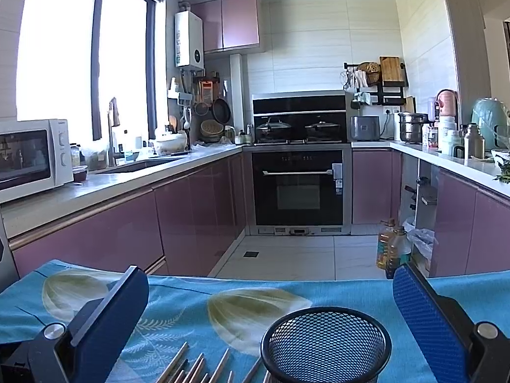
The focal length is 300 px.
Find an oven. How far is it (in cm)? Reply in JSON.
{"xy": [298, 187], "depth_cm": 250.1}
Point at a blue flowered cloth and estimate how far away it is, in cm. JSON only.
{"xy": [216, 316], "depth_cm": 36.0}
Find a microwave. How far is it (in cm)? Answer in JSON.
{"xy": [30, 153], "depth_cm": 75.5}
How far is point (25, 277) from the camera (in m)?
0.409
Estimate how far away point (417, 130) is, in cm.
196.0
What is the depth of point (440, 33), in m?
1.630
